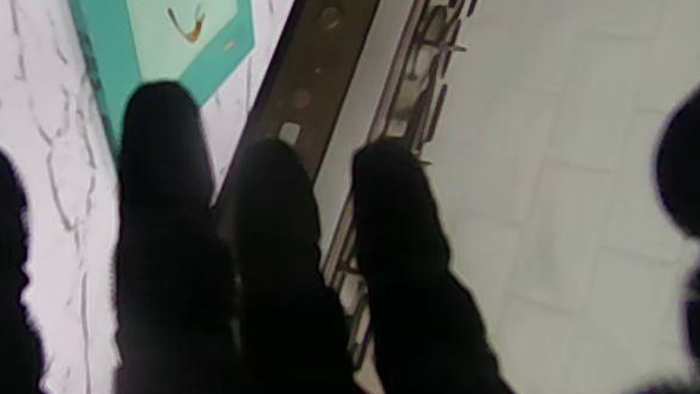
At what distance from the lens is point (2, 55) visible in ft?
0.752

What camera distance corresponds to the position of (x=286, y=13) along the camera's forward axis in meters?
0.580

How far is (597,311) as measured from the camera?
1.872ft

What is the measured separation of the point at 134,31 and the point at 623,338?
0.453 m

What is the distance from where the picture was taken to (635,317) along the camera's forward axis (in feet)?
1.854

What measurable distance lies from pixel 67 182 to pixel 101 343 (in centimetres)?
12.2

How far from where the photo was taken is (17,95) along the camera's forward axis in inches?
9.56

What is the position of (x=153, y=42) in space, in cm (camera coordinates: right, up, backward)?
(-10.6, 8.3, -33.2)

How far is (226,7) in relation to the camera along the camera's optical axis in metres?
0.428

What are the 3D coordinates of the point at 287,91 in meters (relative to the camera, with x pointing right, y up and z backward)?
(-0.064, 0.105, -0.639)

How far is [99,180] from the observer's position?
1.067 ft

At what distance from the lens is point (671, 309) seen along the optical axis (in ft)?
1.870

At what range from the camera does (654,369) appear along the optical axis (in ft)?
1.830

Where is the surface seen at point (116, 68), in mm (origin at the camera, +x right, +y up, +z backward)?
(-115, 64, -302)
